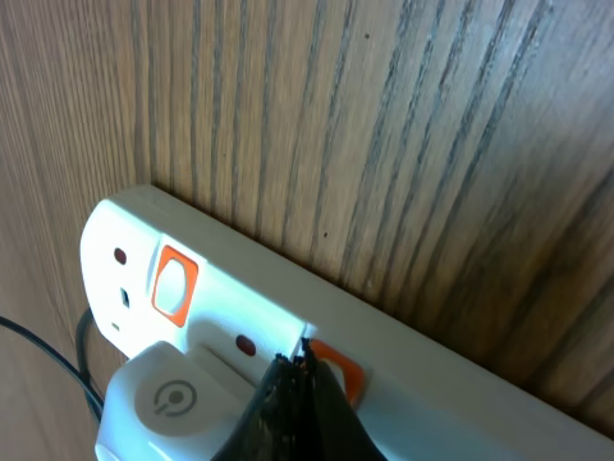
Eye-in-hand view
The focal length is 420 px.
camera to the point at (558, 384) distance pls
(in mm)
88 millimetres

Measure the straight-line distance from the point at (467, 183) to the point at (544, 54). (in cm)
2.6 centimetres

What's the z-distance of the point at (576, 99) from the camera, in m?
0.067 metres

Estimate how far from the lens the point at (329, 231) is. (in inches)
4.3 inches

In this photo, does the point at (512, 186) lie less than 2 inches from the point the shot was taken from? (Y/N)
N

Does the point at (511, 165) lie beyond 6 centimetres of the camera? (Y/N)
Y

